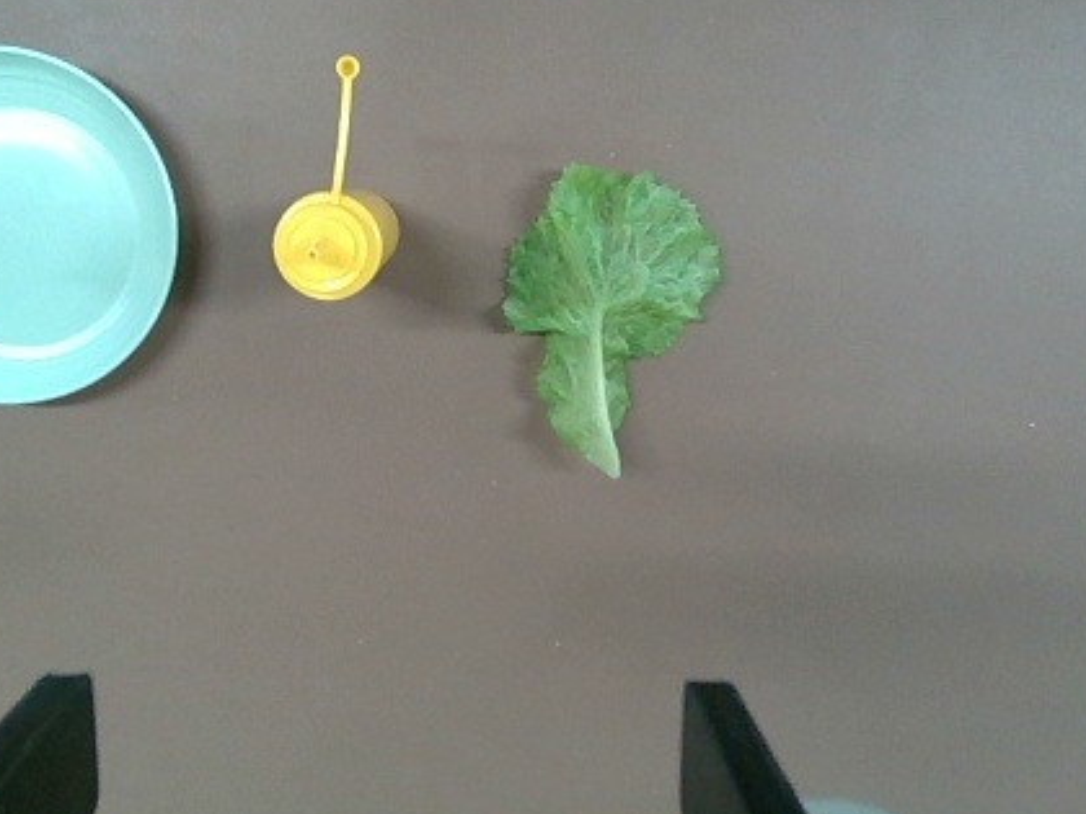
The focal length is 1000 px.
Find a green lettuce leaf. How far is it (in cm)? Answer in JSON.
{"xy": [616, 270], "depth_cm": 56.4}
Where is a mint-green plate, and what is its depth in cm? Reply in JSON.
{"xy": [1, 233], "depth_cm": 57.0}
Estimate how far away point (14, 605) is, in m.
0.609
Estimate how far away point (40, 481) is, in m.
0.598
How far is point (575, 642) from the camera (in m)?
0.615
